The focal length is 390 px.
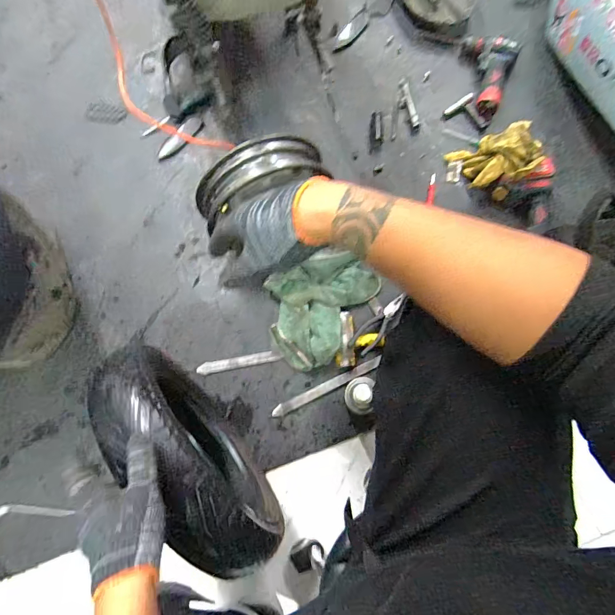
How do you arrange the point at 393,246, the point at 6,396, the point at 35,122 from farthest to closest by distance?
the point at 35,122, the point at 6,396, the point at 393,246

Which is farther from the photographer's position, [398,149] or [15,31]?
[15,31]

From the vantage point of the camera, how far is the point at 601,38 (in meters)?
0.747

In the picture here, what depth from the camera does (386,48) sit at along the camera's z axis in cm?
98.0

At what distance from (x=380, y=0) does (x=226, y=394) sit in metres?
1.039

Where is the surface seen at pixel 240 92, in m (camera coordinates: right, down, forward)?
(-0.169, -0.544, 0.988)

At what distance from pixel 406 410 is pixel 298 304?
455 mm

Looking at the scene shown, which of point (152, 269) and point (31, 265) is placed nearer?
point (31, 265)

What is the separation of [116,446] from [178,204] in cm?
63.1

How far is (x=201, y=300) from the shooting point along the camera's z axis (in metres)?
0.877

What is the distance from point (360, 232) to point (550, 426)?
7.78 inches

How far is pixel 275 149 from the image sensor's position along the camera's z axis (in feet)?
2.230

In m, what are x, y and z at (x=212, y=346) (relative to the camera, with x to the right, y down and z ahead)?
(-0.206, 0.085, 0.847)

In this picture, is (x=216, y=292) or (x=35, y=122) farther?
(x=35, y=122)

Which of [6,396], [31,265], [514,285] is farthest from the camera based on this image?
[6,396]

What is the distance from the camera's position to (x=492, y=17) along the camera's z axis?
97.9 centimetres

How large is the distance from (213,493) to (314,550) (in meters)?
0.343

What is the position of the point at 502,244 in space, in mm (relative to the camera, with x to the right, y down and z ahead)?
(138, -44, 276)

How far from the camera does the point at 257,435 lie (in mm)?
789

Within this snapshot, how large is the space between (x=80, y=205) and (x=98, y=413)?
657mm

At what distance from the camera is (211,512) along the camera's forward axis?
1.451 ft

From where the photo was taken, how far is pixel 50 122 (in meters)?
0.974

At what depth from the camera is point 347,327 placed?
2.617 feet
